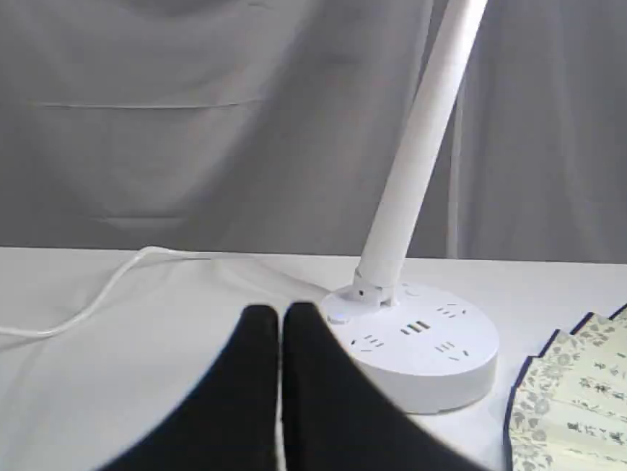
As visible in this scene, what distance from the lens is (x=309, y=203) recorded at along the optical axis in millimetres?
1569

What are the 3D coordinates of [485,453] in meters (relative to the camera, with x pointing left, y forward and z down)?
(-0.112, 0.449, 0.142)

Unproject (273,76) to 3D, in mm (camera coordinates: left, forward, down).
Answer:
(91, 1481, -368)

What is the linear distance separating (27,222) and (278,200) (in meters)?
0.620

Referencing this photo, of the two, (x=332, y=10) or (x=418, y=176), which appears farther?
(x=332, y=10)

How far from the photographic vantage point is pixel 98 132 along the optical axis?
4.936 feet

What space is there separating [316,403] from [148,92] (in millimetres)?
1495

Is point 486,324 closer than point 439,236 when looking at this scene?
Yes

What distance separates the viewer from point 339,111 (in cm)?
150.3

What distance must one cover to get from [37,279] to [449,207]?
3.769 feet

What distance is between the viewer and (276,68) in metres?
1.476

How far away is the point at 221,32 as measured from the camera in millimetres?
1446

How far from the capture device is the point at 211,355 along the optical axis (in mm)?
532

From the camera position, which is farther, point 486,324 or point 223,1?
point 223,1

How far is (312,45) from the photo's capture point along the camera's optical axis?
146.1 cm

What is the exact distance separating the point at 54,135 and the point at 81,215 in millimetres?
206

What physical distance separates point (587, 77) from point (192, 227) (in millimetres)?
975

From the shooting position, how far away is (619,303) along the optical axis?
661mm

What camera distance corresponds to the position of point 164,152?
1532 mm

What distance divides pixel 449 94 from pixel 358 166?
1.084m

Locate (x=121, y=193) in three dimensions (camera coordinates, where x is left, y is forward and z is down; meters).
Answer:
(0.469, 1.561, -0.103)
